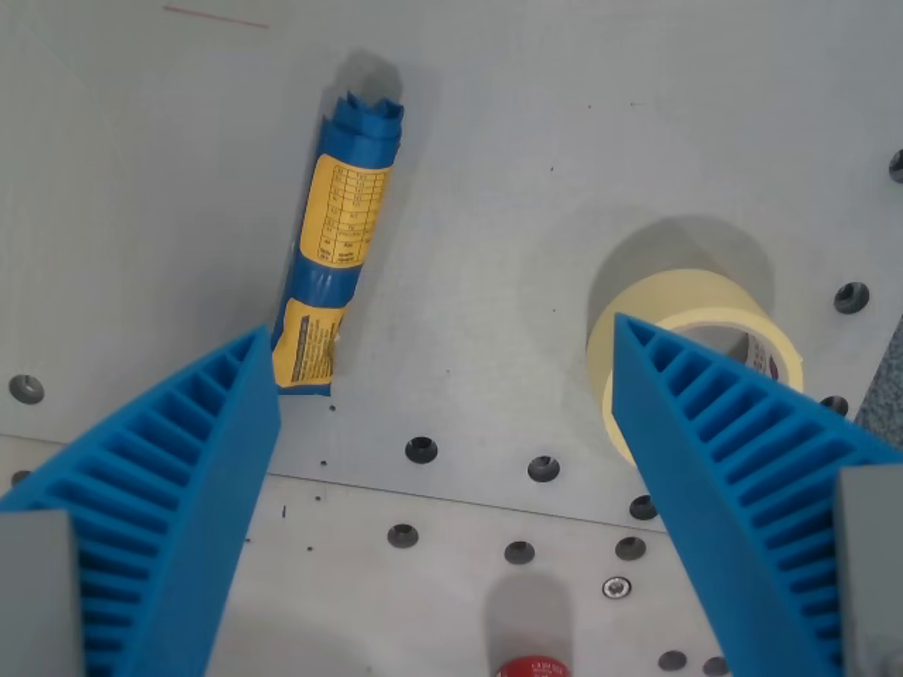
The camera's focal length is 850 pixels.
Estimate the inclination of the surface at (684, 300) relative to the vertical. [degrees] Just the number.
0

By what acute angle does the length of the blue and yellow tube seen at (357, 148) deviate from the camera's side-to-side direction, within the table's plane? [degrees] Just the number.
73

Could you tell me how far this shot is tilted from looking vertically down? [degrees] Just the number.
26

